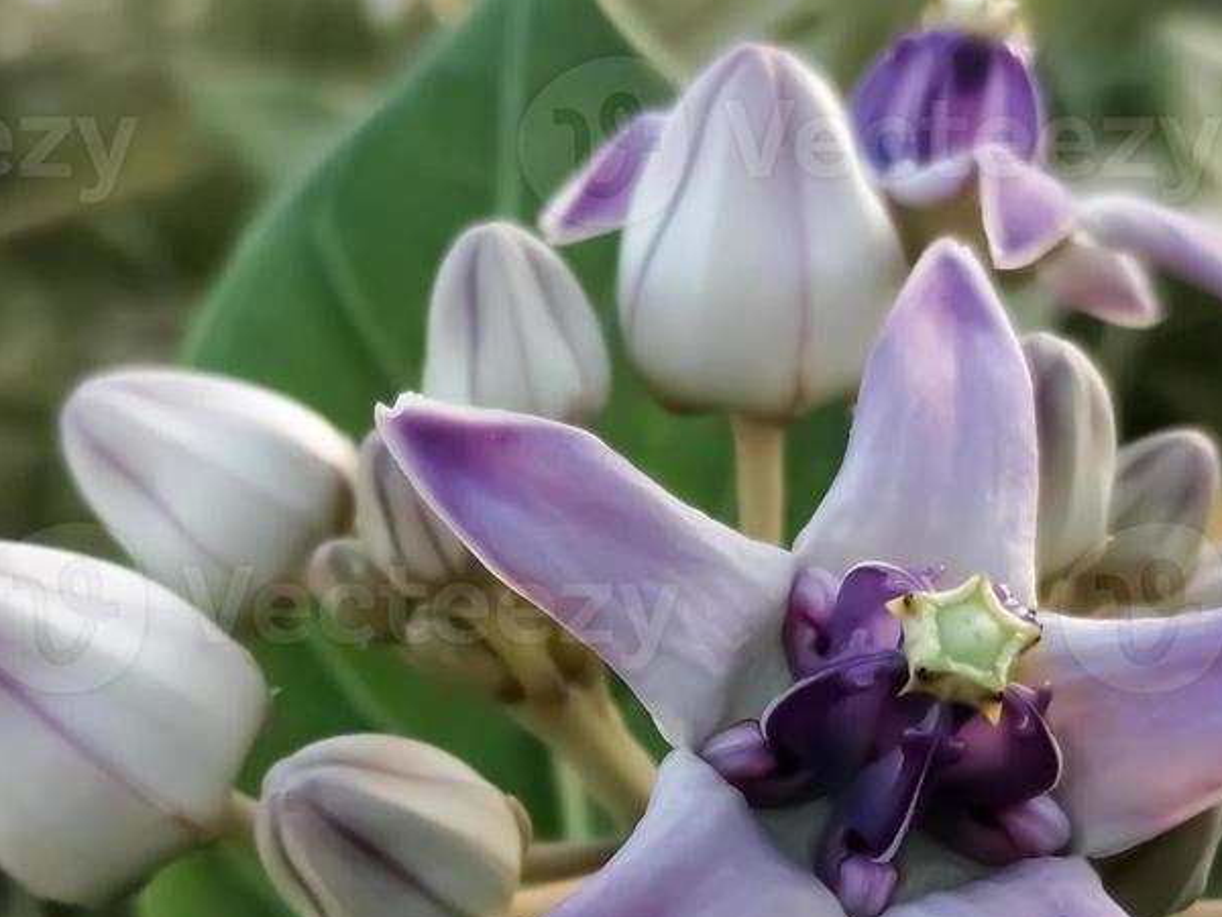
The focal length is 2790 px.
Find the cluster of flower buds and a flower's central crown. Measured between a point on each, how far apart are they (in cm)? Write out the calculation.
Cluster of flower buds: at (856, 612), depth ≈ 10.1 cm
Flower's central crown: at (903, 730), depth ≈ 9.9 cm
Gap across the image ≈ 0.4 cm
Depth gap = 10.1 - 9.9 = 0.2 cm
Total distance = √(gap across the image² + depth gap²) = √(0.4² + 0.2²) = 0.4 cm
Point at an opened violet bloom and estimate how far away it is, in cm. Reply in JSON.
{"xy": [901, 740], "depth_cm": 10.0}
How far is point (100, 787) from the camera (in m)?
0.107
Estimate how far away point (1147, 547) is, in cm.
11.7
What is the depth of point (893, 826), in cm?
9.8
